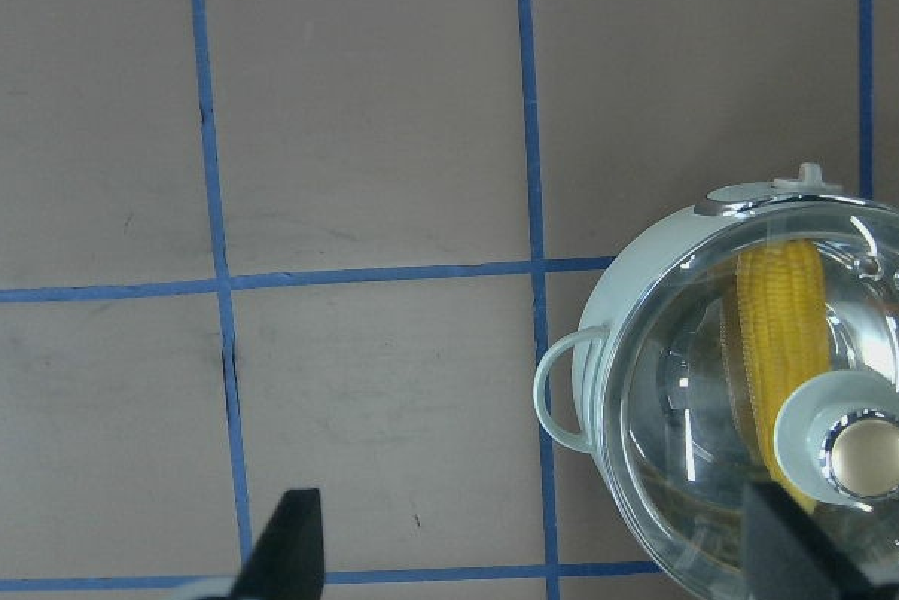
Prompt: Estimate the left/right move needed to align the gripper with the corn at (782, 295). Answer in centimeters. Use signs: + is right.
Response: 17.4

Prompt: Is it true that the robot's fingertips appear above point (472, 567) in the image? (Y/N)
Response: Y.

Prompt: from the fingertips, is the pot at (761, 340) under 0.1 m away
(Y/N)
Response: N.

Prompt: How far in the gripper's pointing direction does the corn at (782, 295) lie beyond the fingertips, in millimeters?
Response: 256

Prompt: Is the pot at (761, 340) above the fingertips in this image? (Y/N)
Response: Y.

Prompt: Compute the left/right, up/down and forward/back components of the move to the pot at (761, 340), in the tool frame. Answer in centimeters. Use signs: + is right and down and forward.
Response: (16.6, 2.4, 26.4)

